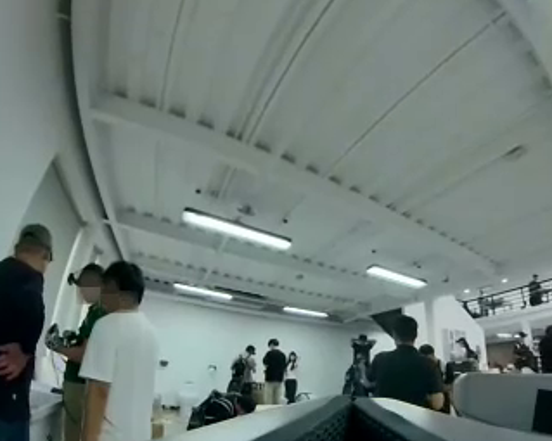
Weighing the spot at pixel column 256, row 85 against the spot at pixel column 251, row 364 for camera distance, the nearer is the spot at pixel column 256, row 85.
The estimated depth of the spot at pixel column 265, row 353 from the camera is 4.97 m.
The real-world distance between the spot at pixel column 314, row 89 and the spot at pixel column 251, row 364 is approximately 5.12 m.
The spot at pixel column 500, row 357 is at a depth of 3.34 m.
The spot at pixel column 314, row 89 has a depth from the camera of 1.74 m.
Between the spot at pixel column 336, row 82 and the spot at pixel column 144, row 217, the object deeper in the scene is the spot at pixel column 144, row 217.
